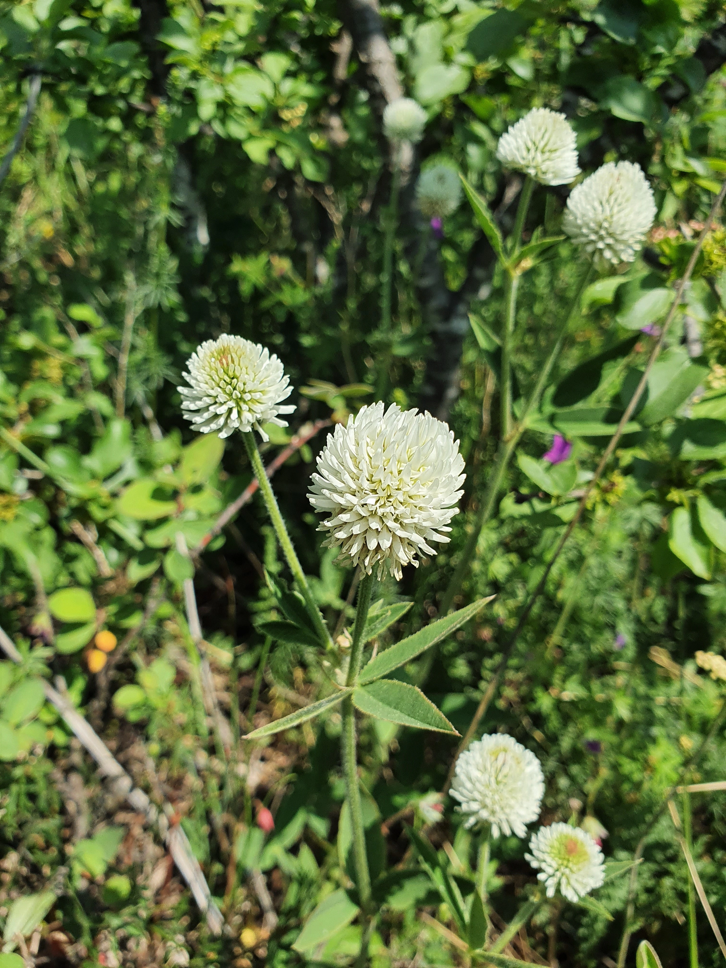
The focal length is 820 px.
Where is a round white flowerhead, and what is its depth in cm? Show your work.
Position in the image: (387, 486)
Edge pixels: (362, 567), (410, 410)
Size in the image = √((410 − 362)² + (567 − 410)²) = 164 px
True size ≈ 2.8 cm
Distance from the camera = focal length × true size / size in the image = 820 × 2.8 / 164 = 14.0 cm
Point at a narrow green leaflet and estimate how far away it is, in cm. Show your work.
Position in the image: (418, 643)
Edge pixels: (358, 680), (493, 596)
Size in the image = √((493 − 358)² + (680 − 596)²) = 159 px
True size ≈ 3.0 cm
Distance from the camera = focal length × true size / size in the image = 820 × 3.0 / 159 = 15.5 cm
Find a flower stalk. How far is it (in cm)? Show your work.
Position in the image: (508, 452)
Edge pixels: (430, 655), (592, 263)
Size in the image = √((592 − 430)² + (655 − 263)²) = 424 px
True size ≈ 11.5 cm
Distance from the camera = focal length × true size / size in the image = 820 × 11.5 / 424 = 22.2 cm
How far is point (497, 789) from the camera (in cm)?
19.6
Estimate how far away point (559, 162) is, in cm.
21.0
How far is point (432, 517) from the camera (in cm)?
14.0
